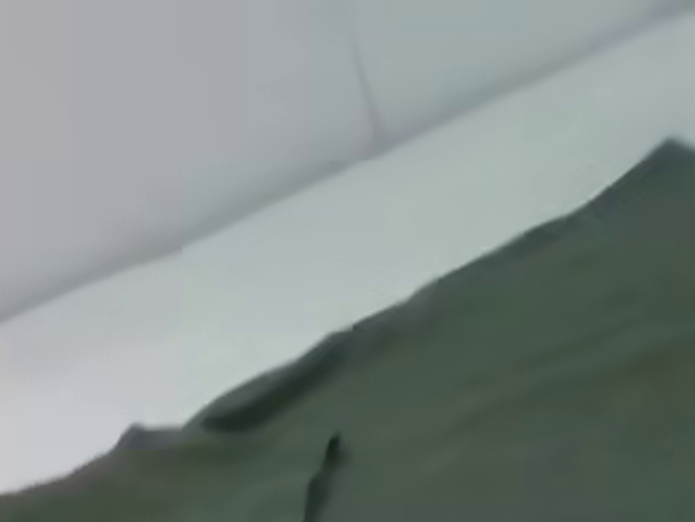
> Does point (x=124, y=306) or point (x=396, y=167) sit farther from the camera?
Point (x=396, y=167).
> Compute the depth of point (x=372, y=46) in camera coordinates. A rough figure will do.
Approx. 126 centimeters.
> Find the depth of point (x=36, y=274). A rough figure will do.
Approx. 109 centimeters.
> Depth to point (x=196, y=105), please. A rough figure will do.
Approx. 116 centimeters.
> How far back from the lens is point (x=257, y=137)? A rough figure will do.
Approx. 120 centimeters.
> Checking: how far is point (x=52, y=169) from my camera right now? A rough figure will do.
Approx. 109 centimeters.
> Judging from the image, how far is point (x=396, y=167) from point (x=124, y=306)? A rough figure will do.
Approx. 27 centimeters.
